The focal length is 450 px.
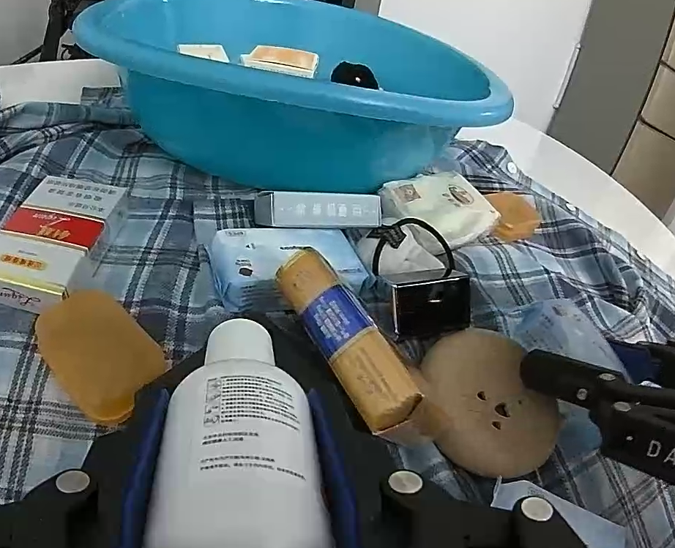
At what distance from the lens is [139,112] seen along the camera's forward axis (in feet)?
0.86

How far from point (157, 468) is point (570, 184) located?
54.3 cm

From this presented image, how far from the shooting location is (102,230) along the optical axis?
208mm

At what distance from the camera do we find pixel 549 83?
1.73 metres

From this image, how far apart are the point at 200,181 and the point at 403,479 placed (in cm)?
25.2

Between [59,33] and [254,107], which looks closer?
[254,107]

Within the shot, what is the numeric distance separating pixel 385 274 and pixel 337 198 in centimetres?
4.9

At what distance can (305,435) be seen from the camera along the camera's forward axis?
9.7 centimetres

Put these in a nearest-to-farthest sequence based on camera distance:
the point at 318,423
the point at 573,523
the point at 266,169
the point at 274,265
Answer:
1. the point at 318,423
2. the point at 573,523
3. the point at 274,265
4. the point at 266,169

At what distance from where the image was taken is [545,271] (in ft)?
1.01

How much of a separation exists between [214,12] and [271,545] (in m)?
0.47

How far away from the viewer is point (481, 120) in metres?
0.24

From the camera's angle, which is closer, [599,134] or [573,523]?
[573,523]

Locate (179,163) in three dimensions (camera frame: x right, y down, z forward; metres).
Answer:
(-0.109, -0.079, 0.298)

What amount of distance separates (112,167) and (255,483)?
27.9cm

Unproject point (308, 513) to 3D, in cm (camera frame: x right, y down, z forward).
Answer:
(-0.4, 4.6, 7.8)

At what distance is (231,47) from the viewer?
418 mm

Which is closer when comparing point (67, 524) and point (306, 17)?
point (67, 524)

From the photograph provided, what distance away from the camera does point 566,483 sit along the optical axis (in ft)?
0.63

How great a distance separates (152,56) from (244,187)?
0.11 meters

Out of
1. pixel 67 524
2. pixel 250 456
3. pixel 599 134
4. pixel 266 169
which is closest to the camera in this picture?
pixel 67 524

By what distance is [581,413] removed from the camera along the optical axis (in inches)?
8.79

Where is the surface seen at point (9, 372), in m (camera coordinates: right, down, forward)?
(-0.142, 0.045, 0.156)
